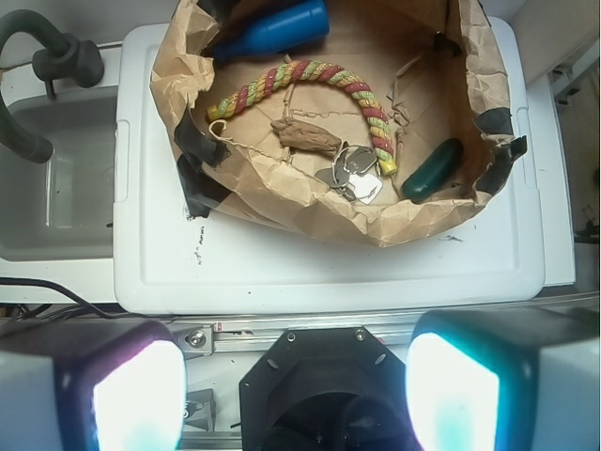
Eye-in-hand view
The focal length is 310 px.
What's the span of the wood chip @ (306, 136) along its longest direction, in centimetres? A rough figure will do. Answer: Best guess, 7 centimetres.
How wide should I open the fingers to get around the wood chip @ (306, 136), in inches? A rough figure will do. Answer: I'd estimate 1 inch.
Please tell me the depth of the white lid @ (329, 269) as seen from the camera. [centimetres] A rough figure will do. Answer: Roughly 29 centimetres.
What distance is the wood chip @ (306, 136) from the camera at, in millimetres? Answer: 283 millimetres or so.
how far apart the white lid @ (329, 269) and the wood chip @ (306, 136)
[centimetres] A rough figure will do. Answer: I'd say 12 centimetres.
